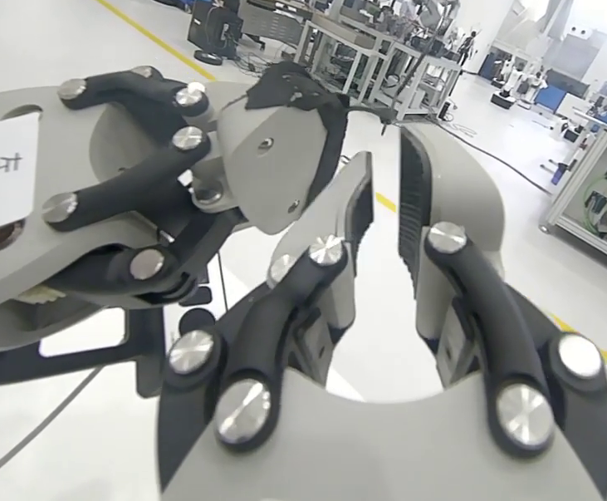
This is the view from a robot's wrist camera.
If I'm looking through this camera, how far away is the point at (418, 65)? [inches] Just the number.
136.4
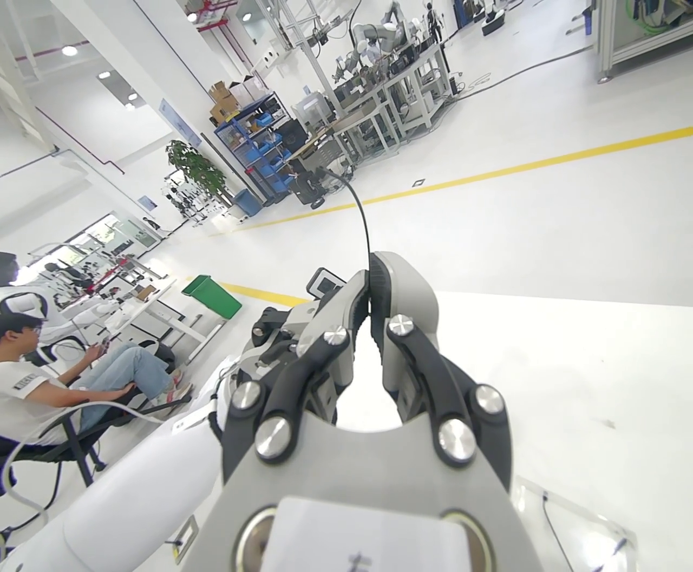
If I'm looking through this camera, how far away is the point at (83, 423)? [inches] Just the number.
61.4
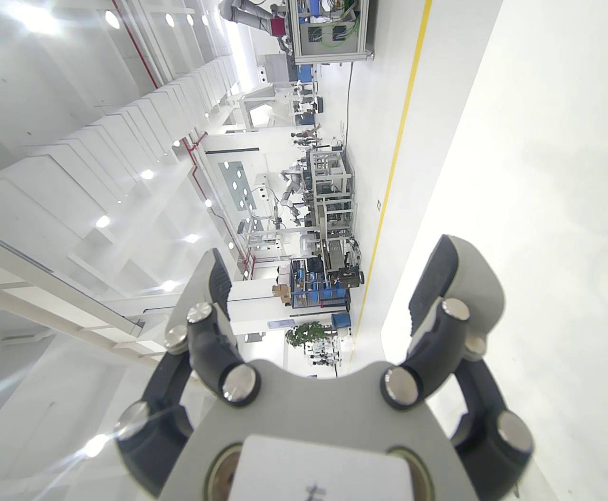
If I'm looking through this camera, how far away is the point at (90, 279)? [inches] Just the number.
173.3
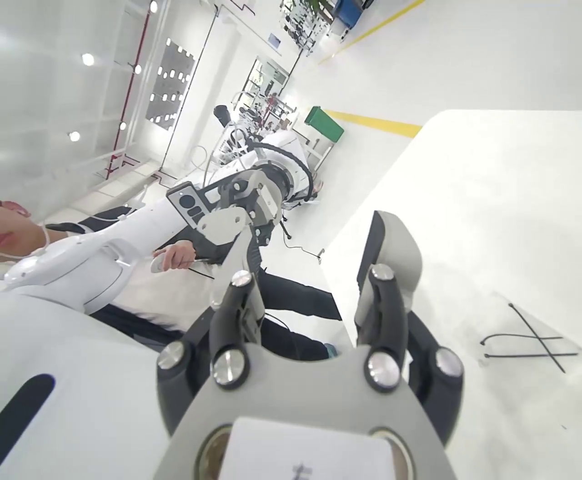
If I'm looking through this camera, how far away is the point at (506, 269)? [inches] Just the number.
12.5
